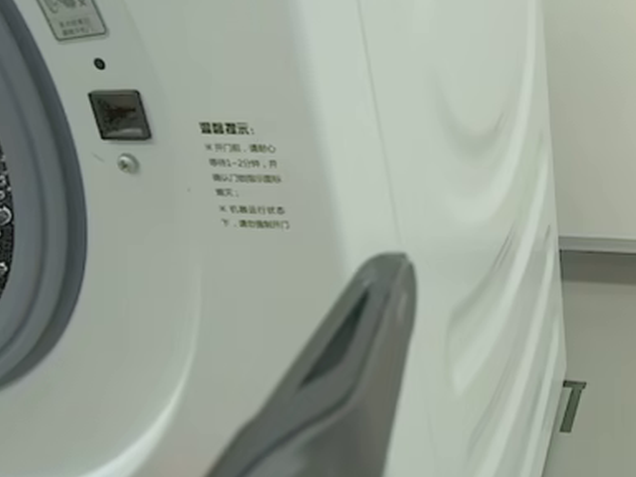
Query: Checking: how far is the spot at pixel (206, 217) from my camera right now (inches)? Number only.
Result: 13.9
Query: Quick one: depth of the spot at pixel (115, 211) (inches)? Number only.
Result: 15.6
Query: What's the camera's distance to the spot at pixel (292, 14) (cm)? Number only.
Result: 30.3
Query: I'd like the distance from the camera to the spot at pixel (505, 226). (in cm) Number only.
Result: 59.1
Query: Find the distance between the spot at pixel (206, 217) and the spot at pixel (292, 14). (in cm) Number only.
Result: 9.3
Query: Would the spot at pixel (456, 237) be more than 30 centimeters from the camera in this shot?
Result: yep
